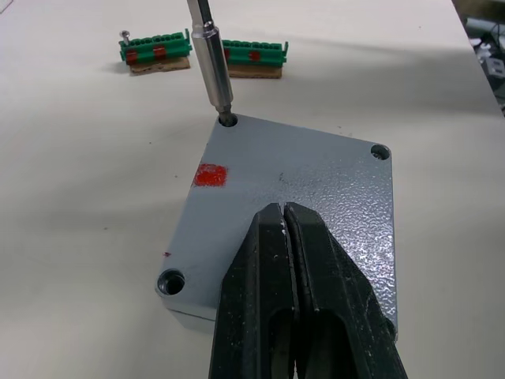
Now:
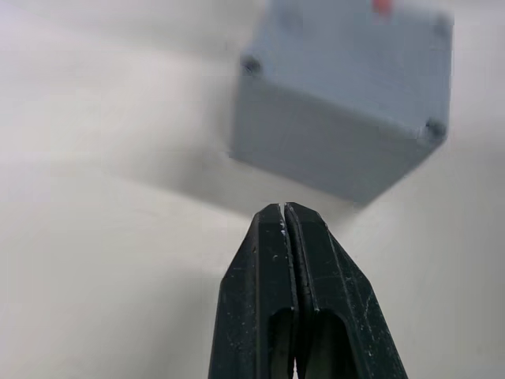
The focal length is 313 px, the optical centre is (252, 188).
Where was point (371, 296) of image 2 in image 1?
on the gripper
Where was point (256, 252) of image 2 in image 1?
on the gripper
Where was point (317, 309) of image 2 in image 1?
on the gripper
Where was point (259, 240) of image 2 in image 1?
on the gripper
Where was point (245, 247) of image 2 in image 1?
on the gripper
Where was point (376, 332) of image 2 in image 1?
on the gripper
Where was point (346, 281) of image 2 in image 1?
on the gripper
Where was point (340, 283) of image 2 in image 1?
on the gripper
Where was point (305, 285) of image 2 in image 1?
on the gripper
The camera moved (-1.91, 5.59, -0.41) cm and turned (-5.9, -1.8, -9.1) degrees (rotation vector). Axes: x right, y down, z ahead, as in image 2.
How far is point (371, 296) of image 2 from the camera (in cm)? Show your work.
Same point in image 1: it moves with the camera, so can't triangulate
Estimated depth ≈ 6.1 cm
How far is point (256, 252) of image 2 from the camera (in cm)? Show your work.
Same point in image 1: it moves with the camera, so can't triangulate
Estimated depth ≈ 6.7 cm
